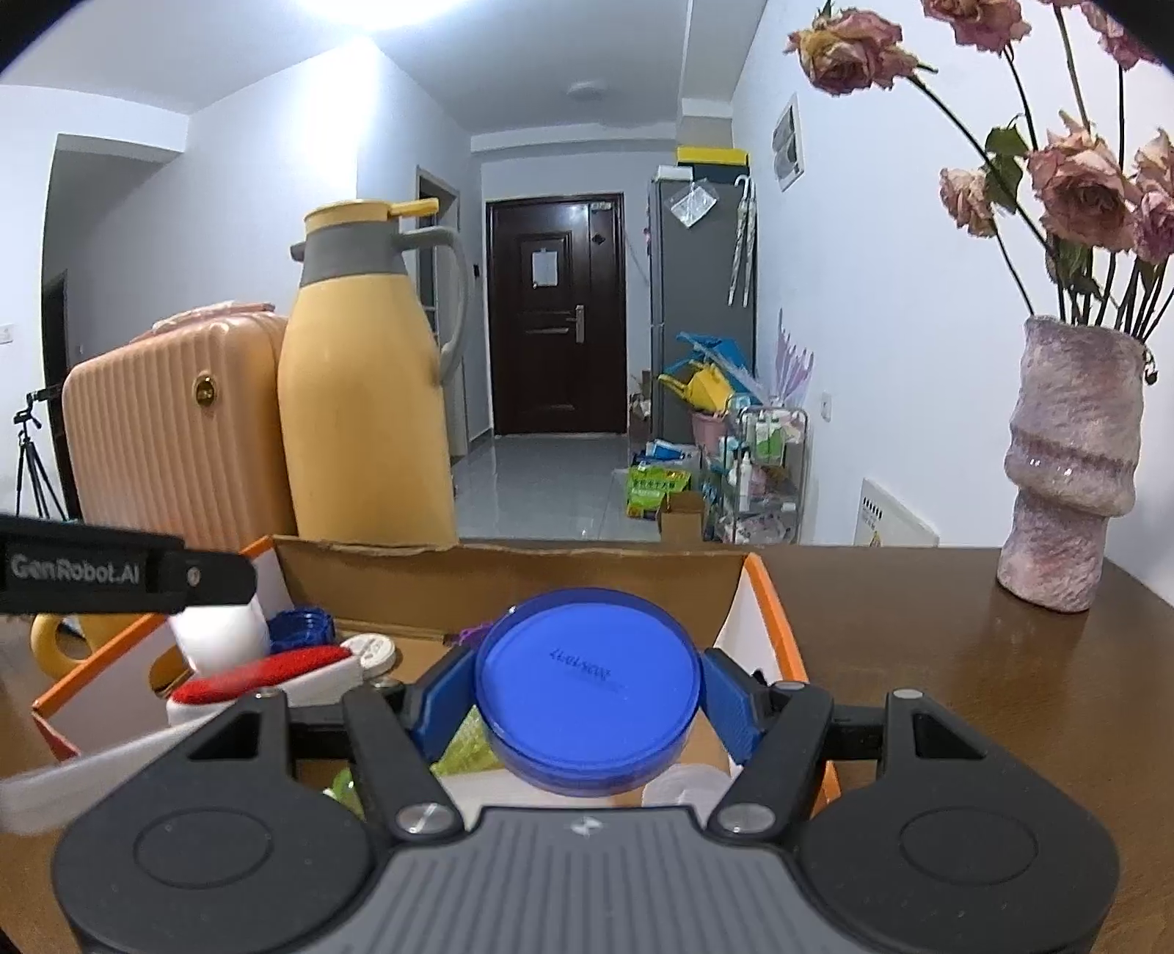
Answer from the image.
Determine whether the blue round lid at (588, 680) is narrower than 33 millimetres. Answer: no
